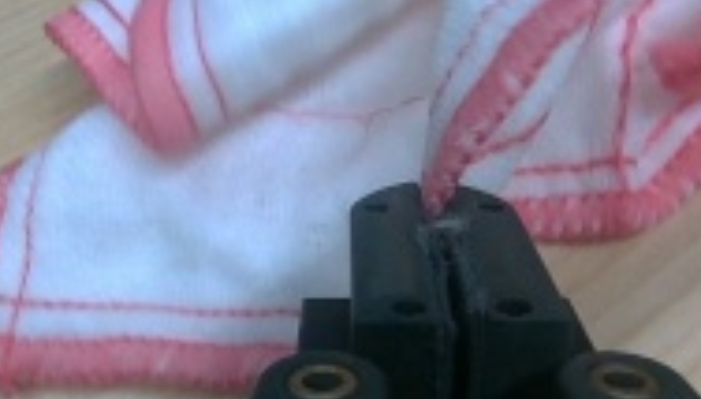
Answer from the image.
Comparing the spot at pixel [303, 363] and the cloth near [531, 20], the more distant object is the cloth near [531, 20].
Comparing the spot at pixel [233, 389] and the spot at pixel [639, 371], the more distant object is the spot at pixel [233, 389].
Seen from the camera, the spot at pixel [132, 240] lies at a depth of 13 cm.
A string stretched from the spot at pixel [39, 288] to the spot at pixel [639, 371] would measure 9 cm.
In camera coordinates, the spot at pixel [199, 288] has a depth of 12 cm.
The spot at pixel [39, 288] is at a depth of 12 cm.
